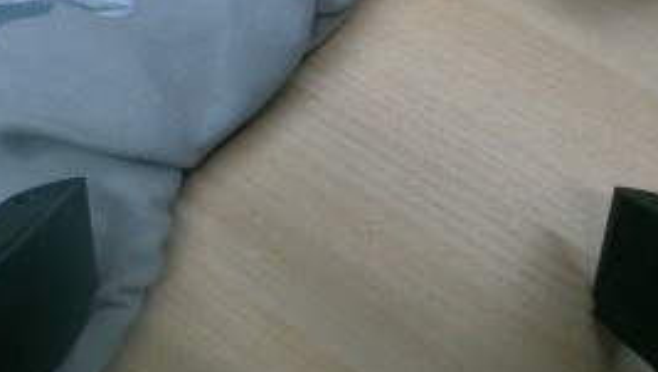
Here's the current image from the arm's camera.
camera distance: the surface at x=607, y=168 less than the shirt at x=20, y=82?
no
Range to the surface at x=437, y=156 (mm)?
109 millimetres or so.
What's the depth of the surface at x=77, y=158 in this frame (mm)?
Somewhere near 88 millimetres.
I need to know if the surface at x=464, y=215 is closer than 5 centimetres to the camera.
no
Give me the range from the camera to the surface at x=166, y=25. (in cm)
It's roughly 10.1 centimetres from the lens.
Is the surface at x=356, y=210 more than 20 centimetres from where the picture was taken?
no
